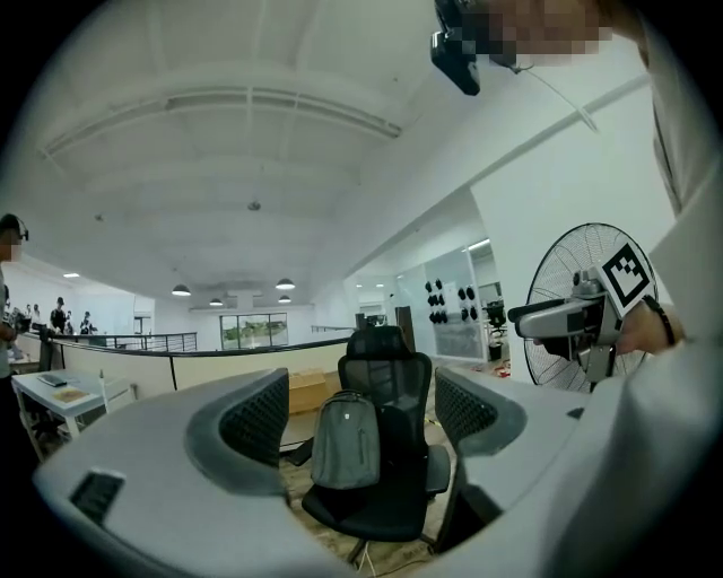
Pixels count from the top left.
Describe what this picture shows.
A fisheye view of a bright, white-walled office shows a dark backpack on a black mesh chair, a person at the right holding a device with a black-and-white square marker in front of a fan, and other people in the background on the left.

Work out how far the surface at (x=428, y=291) is from the camera's viewpoint. Reply in plain English.
From where the picture was taken, the surface at (x=428, y=291) is about 4.0 m away.

Work out whether the surface at (x=329, y=342) or the backpack at (x=347, y=440) is the more distant one. Reply in plain English.
Comparing how far the surface at (x=329, y=342) and the backpack at (x=347, y=440) are from the camera, the farther is the surface at (x=329, y=342).

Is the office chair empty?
No, a bag is on it.

